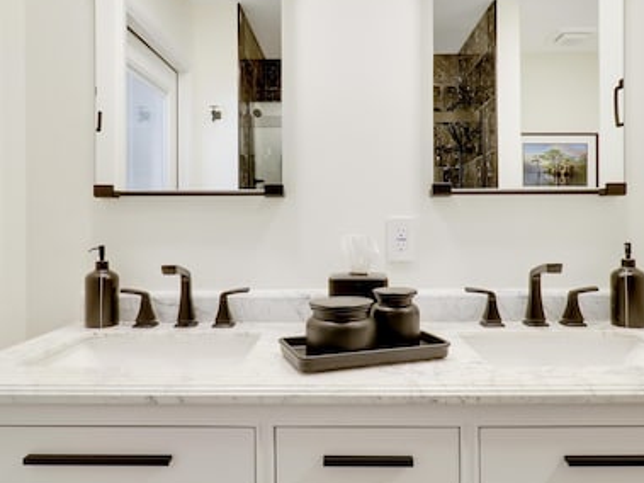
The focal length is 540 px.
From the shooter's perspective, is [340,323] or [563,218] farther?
[563,218]

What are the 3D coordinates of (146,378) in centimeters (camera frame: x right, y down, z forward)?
(-33, 26, 104)

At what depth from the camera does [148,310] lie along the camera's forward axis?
5.00ft

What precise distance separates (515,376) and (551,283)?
664 millimetres

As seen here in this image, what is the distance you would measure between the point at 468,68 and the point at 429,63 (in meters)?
0.11

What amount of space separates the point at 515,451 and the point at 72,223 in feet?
4.38

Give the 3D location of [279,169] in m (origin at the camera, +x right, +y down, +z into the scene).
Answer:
(-0.12, -0.21, 1.59)

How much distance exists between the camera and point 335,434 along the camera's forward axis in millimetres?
1006

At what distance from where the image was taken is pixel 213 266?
5.34 ft

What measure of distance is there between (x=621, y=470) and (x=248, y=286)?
3.37 ft

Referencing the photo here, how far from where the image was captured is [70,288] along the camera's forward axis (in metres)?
1.62

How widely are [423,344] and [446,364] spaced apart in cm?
7

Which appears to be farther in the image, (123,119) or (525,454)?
(123,119)

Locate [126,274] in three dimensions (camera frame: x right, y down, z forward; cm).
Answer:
(-58, 10, 163)

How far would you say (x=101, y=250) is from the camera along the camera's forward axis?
1496mm

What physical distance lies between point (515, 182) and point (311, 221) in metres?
0.60

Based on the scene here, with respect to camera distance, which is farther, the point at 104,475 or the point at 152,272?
the point at 152,272

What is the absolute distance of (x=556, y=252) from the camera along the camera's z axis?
1.60 meters

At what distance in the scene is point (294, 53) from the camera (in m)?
1.59

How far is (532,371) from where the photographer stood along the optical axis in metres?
1.08

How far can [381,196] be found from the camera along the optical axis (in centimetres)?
161
